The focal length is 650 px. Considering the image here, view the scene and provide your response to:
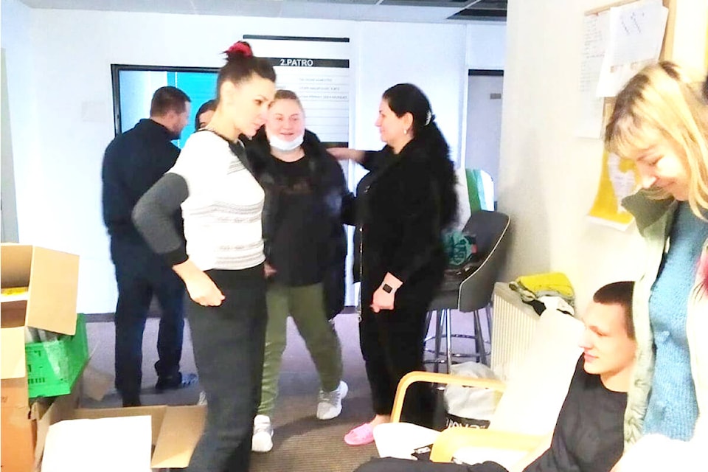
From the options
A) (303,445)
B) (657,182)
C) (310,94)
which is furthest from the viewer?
(310,94)

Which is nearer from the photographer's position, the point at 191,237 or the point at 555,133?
the point at 191,237

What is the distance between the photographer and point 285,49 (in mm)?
4445

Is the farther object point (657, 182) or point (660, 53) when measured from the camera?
point (660, 53)

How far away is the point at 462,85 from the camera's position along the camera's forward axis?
4715 mm

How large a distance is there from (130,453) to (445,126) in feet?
10.8

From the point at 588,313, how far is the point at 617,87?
807 mm

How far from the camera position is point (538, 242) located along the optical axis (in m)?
2.59

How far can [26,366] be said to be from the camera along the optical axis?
2139mm

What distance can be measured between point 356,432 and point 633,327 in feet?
5.12

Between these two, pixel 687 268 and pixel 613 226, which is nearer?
pixel 687 268

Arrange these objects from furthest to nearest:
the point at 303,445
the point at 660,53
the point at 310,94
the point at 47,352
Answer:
the point at 310,94 > the point at 303,445 > the point at 47,352 > the point at 660,53

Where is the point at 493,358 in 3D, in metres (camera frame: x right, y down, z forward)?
(0.57, 0.50, 2.67)

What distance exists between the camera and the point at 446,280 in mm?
2773

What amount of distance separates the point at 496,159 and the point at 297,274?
285cm

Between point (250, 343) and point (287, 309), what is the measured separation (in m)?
0.78

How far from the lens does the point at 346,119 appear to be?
181 inches

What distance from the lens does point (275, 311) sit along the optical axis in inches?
104

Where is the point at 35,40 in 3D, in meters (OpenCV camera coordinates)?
(-2.04, -1.25, 4.15)

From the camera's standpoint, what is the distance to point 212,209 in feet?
5.84

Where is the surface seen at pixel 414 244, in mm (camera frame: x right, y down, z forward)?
(217, 30, 2322)

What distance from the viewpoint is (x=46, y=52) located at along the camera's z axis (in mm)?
4168

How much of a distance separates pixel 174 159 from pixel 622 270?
6.04ft
